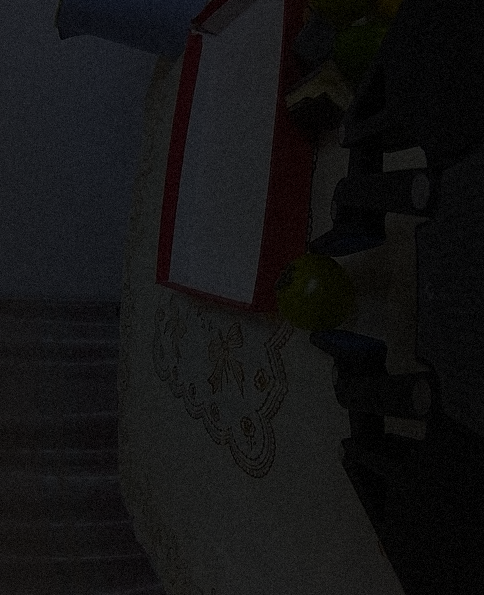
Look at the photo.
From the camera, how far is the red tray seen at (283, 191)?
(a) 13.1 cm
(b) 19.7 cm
(b)
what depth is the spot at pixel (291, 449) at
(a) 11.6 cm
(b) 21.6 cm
(b)
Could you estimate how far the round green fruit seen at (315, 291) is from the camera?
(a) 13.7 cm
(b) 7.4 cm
(a)
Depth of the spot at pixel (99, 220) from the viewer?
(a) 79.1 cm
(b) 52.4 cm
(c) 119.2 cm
(c)
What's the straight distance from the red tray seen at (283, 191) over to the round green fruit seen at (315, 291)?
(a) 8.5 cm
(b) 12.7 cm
(a)
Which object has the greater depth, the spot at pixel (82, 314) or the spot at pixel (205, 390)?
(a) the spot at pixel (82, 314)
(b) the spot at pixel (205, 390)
(a)
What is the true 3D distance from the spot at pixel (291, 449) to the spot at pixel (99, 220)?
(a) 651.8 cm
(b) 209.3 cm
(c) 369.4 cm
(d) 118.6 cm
(d)
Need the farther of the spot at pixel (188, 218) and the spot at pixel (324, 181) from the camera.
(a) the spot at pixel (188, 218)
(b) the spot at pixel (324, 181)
(a)
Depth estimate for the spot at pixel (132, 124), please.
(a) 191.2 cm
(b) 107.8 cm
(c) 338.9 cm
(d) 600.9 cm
(b)
